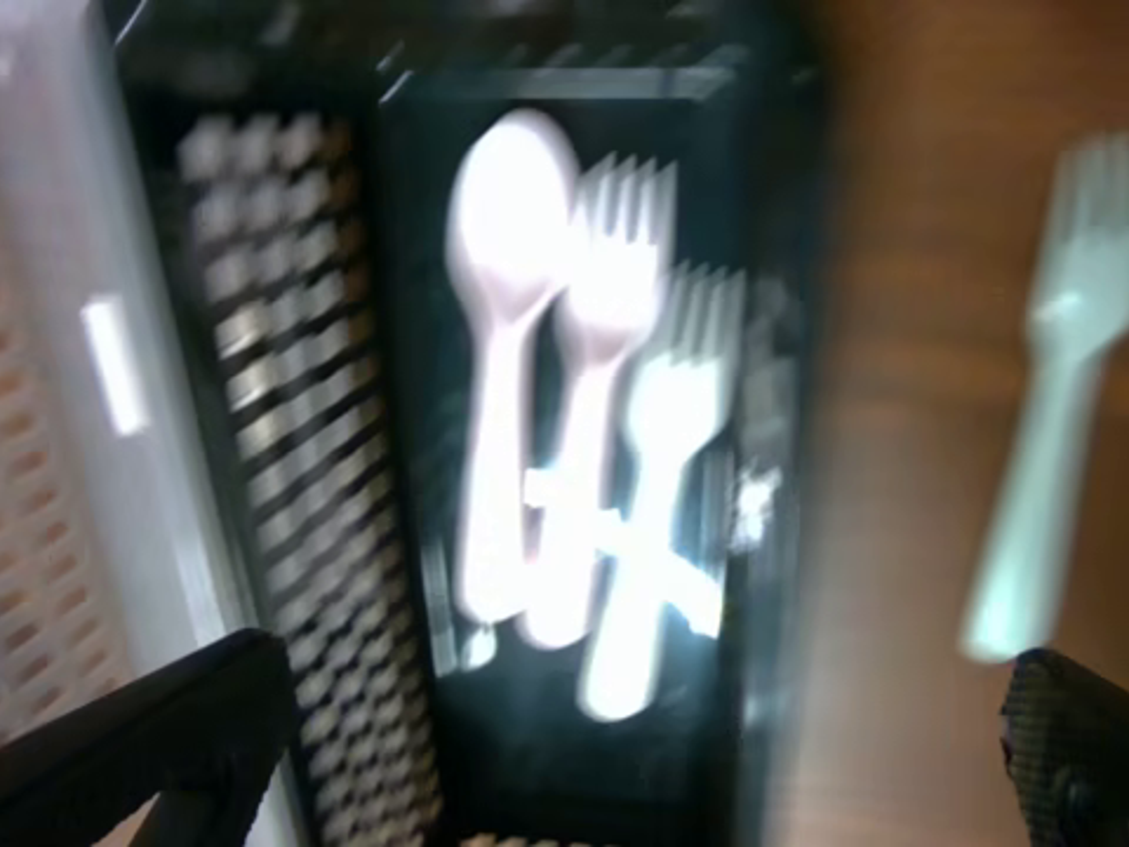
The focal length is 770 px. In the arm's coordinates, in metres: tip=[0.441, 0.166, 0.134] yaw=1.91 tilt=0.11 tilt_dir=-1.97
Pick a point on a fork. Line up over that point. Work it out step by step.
Fork: pixel (683, 387)
Spot straight below the gripper: (684, 376)
Error right in the image: about 0.000 m
Error up in the image: about -0.003 m
Image right, in the arm's axes = (cos(yaw), sin(yaw)) = (cos(1.91), sin(1.91)) = (-0.333, 0.943)
Image up, in the arm's axes = (-sin(yaw), cos(yaw)) = (-0.943, -0.333)
Move = error right * image right + error up * image up = 0.000 * (-0.333, 0.943) + (-0.003) * (-0.943, -0.333) = (0.003, 0.001) m
New position = tip + move = (0.441, 0.166) + (0.003, 0.001) = (0.444, 0.167) m
Length of the move = sqrt(0.003^2 + 0.001^2) = 0.003 m
Already lined up (within 0.02 m)? 0.003 < 0.02, so yes
